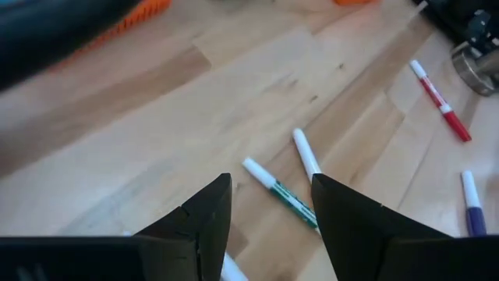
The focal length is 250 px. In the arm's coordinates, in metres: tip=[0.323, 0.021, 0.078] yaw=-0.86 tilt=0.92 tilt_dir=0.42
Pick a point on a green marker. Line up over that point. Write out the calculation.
Green marker: pixel (255, 168)
Going straight down, the gripper lands at: (222, 226)
Offset right in the picture ≈ 0.022 m
Offset up in the picture ≈ 0.046 m
Picture right, in the arm's axes = (cos(yaw), sin(yaw)) = (cos(-0.86), sin(-0.86)) = (0.652, -0.758)
Picture up, in the arm's axes = (-sin(yaw), cos(yaw)) = (0.758, 0.652)
Move = offset right × picture right + offset up × picture up = 0.022 × (0.652, -0.758) + 0.046 × (0.758, 0.652) = (0.049, 0.013) m
New position = tip + move = (0.323, 0.021) + (0.049, 0.013) = (0.372, 0.034) m
Length of the move = √(0.049² + 0.013²) = 0.051 m
Lined up before the move (within 0.02 m)? 0.051 ≥ 0.02, so no
